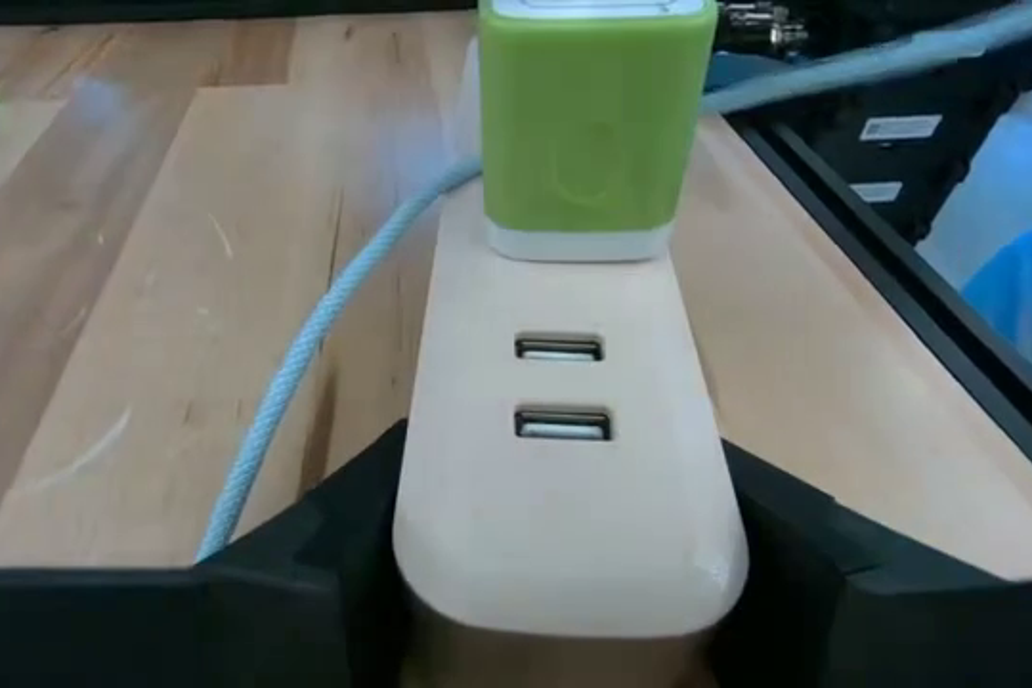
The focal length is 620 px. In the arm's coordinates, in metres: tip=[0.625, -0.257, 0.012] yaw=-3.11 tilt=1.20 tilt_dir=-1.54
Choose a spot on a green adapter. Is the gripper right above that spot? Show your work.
Green adapter: at (593, 115)
Spot straight below the gripper: (530, 458)
Gap right in the image ~ 0.009 m
Gap up in the image ~ 0.028 m
Image right, in the arm's axes = (cos(yaw), sin(yaw)) = (cos(-3.11), sin(-3.11)) = (-1.000, -0.032)
Image up, in the arm's axes = (-sin(yaw), cos(yaw)) = (0.032, -1.000)
Move = gap right * image right + gap up * image up = 0.009 * (-1.000, -0.032) + 0.028 * (0.032, -1.000) = (-0.008, -0.028) m
Target = tip + move = (0.625, -0.257) + (-0.008, -0.028) = (0.617, -0.285) m
Distance to move = sqrt((-0.008)**2 + (-0.028)**2) = 0.029 m
Lined up (within 0.02 m)? 0.029 >= 0.02, so no
